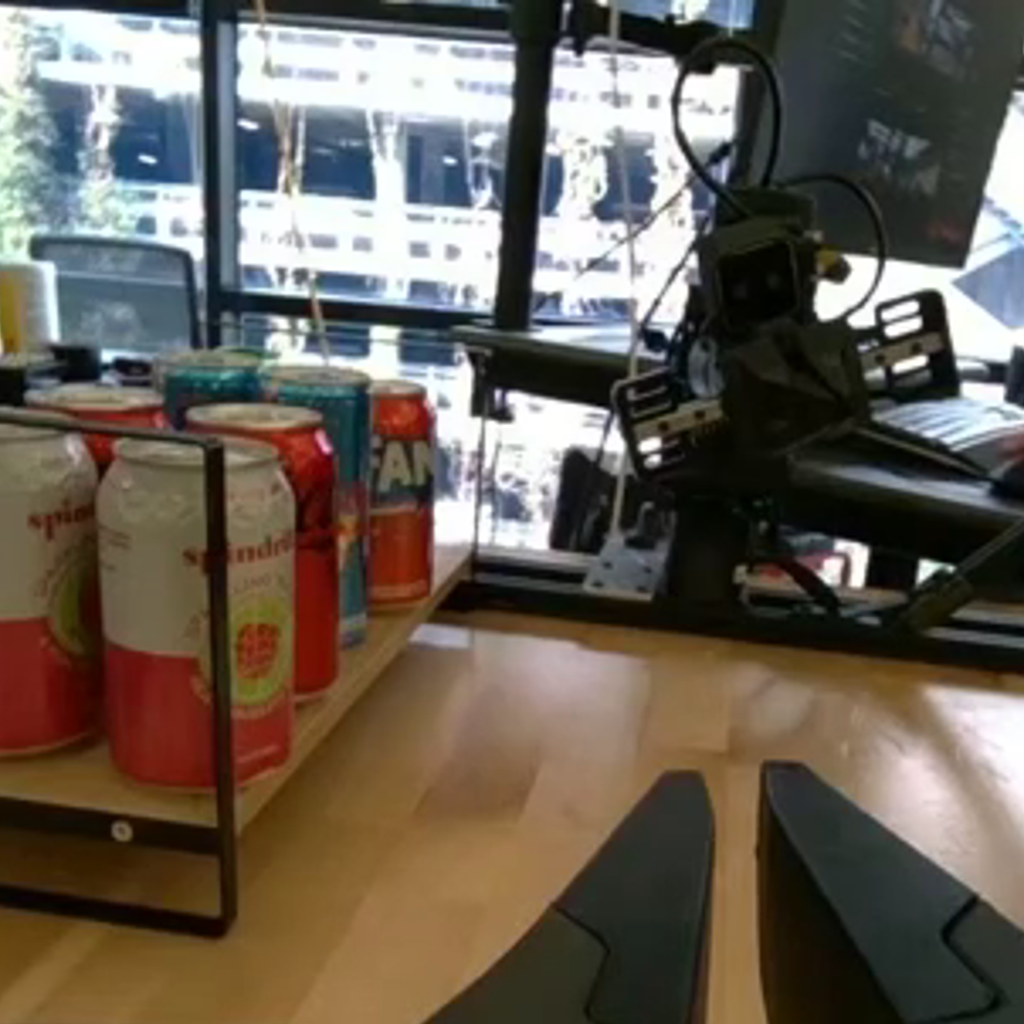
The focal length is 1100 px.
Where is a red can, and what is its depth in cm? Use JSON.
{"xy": [405, 425], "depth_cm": 57.5}
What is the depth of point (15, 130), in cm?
309.4
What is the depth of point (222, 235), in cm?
323.5
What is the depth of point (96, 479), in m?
0.395
